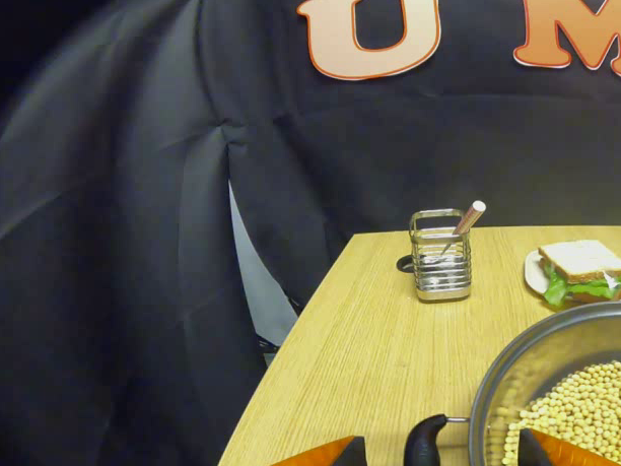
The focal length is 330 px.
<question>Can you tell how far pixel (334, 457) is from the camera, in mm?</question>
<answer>107 mm</answer>
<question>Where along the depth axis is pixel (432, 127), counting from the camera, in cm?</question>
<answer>63.1 cm</answer>
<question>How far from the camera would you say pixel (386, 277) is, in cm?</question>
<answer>47.6 cm</answer>
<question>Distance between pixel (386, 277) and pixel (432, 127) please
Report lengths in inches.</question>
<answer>15.6 in</answer>
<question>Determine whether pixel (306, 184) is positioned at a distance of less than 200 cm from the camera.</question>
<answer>yes</answer>
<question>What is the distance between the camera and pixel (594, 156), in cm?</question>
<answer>46.6 cm</answer>
